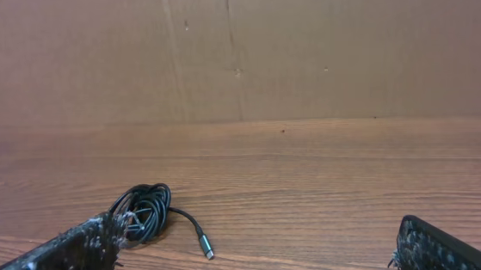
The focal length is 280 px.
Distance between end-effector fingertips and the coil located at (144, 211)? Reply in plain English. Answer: Straight-line range from the fingertips to the coil located at (144, 211): 30.4 centimetres.
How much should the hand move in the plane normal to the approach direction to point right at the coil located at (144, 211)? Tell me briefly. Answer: Move 15.1 centimetres left and 17.2 centimetres down.
